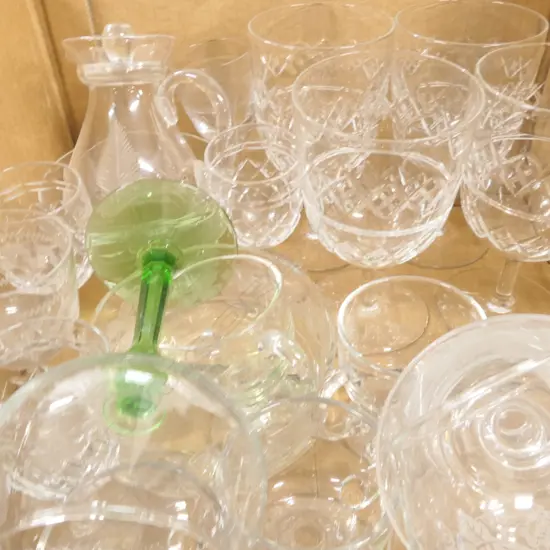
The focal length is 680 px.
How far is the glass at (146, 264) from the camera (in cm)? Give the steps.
Edge pixels: (222, 208), (116, 412)
True size ≈ 8.2 cm
Size in the image = √((222 − 116)² + (412 − 208)²) = 230 px
Distance from the camera = focal length × true size / size in the image = 680 × 8.2 / 230 = 24.2 cm
